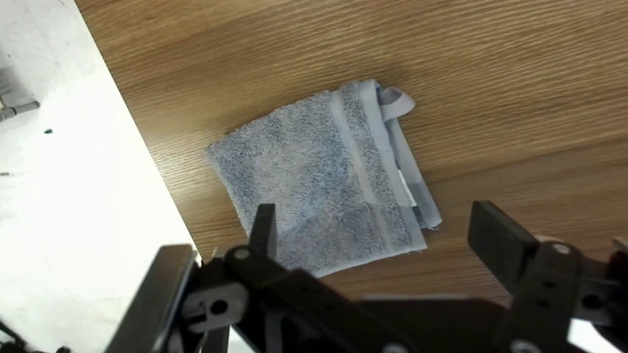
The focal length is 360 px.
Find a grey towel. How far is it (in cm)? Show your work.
Pixel: (317, 160)
Opposite edges: (235, 205), (413, 158)
Apparent size = sqrt((413 - 235)^2 + (205 - 158)^2) = 184 px
Physical size: about 17.6 cm
Depth = focal length * physical size / apparent size = 360 * 17.6 / 184 = 34.4 cm
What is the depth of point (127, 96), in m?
0.360
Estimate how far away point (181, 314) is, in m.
0.093
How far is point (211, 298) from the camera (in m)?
0.108
